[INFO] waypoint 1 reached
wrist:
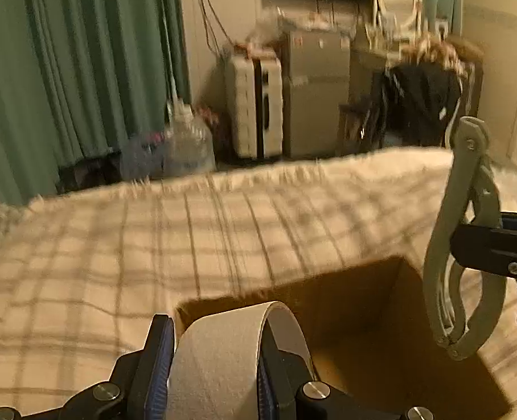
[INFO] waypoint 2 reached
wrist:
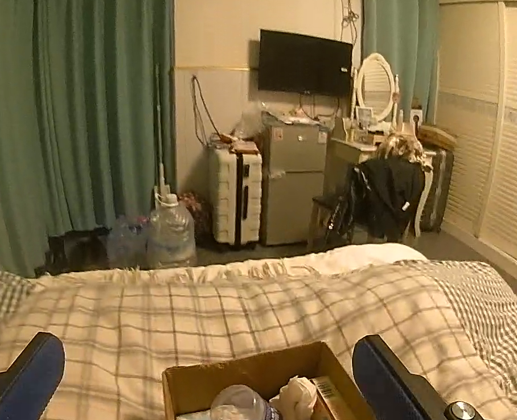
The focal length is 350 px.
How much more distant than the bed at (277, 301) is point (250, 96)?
about 171.0 centimetres
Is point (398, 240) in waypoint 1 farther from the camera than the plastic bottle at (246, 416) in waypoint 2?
yes
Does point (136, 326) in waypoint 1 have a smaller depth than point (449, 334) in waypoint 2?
yes
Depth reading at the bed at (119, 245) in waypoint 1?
about 42.0 centimetres
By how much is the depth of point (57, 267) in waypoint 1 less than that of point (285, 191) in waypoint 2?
186.0 centimetres
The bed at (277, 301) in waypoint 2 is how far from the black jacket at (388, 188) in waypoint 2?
about 110.5 centimetres
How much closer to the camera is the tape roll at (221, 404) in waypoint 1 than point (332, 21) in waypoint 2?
226.0 centimetres
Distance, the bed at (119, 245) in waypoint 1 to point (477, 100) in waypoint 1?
about 280.4 centimetres
